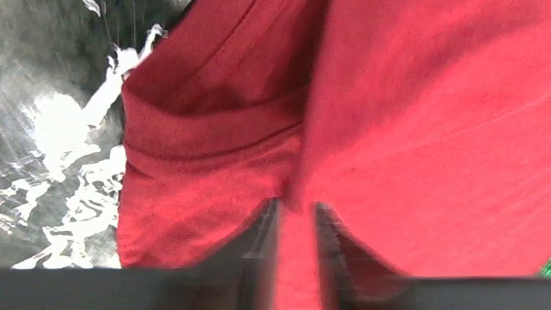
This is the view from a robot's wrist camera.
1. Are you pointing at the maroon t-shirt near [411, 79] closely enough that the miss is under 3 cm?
Nope.
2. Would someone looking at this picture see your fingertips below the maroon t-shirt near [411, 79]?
Yep.
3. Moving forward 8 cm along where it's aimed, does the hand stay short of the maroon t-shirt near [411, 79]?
Nope.
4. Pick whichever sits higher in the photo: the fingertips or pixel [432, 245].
The fingertips.
